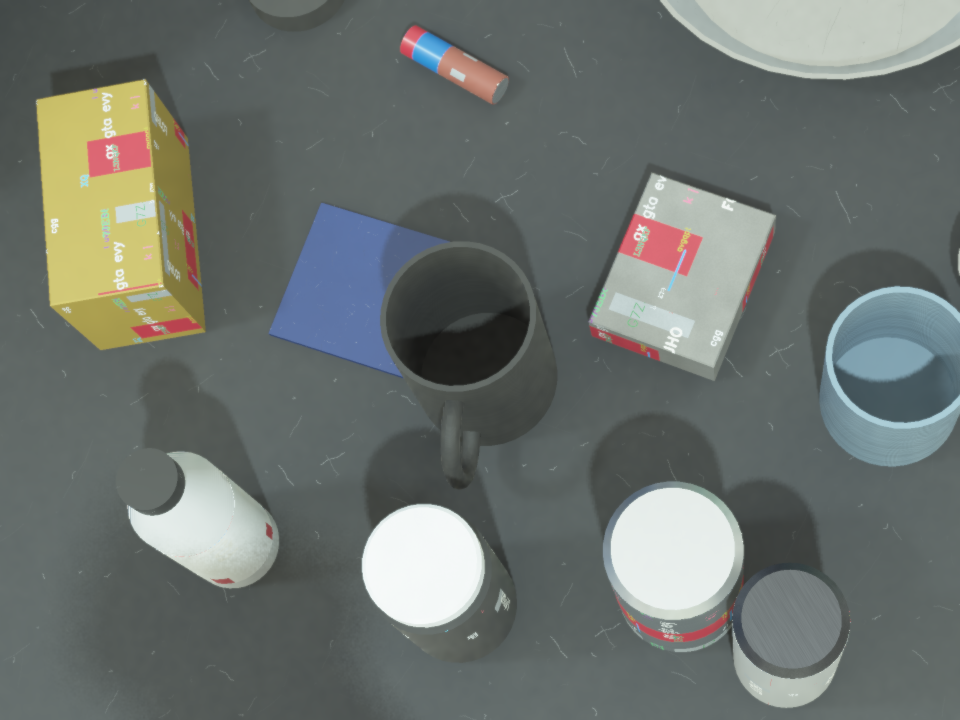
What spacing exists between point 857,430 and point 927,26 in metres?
0.258

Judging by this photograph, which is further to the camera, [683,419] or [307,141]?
[307,141]

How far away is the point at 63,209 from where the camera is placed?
3.309ft

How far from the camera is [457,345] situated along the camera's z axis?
1.041m

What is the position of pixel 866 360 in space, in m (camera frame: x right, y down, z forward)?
(0.209, 0.000, 1.007)

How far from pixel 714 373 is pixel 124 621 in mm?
351

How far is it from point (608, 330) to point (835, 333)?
5.22 inches

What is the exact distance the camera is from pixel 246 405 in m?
1.052

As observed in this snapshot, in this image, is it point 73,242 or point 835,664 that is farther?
point 73,242

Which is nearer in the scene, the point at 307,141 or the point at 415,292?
the point at 415,292

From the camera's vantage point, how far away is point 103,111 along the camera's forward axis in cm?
102.2

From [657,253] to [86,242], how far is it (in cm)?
30.9

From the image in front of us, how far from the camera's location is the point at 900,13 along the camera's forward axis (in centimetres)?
106.2

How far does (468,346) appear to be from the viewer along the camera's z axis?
3.412 ft

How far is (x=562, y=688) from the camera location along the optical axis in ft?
3.227

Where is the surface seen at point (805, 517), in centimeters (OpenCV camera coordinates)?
(17.3, 8.4, 99.2)

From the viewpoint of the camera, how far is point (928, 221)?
1.029 metres
